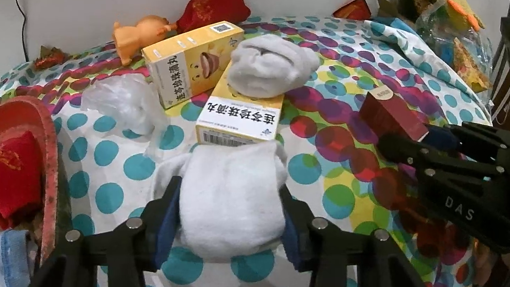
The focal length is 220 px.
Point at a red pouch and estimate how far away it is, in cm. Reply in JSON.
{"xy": [209, 6], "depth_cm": 24.0}
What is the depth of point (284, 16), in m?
0.32
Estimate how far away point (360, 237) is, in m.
0.07
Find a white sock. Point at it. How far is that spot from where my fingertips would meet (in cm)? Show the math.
Where the fingertips would meet: at (226, 180), depth ≈ 13.1 cm
White sock: at (268, 65), depth ≈ 12.9 cm
Ahead = object depth - fingertip depth = 12.9 - 13.1 = -0.2 cm
Right of the fingertips ≈ 2.6 cm
Down from the fingertips ≈ -7.1 cm
Distance = sqrt(ahead^2 + right^2 + down^2) = sqrt((-0.2)^2 + 2.6^2 + (-7.1)^2) = 7.6 cm
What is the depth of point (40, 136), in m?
0.16
